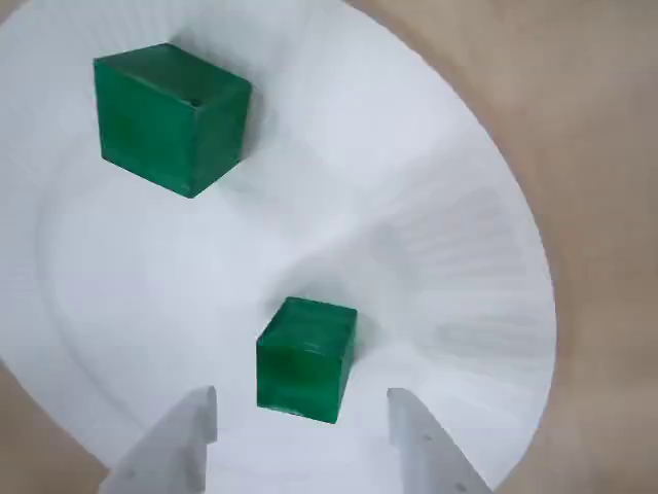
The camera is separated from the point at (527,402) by 5.0 in.
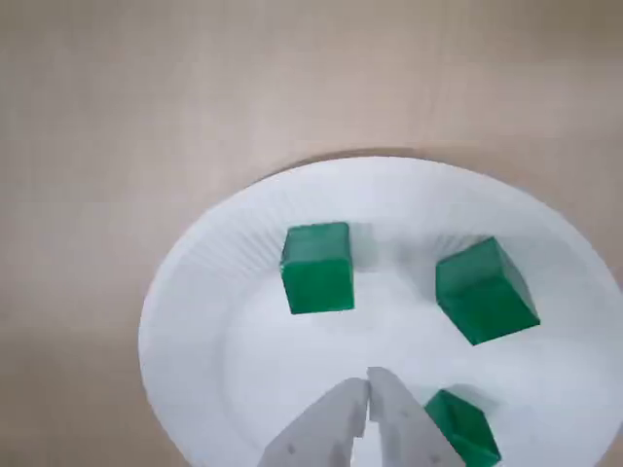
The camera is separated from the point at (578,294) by 5.4 in.
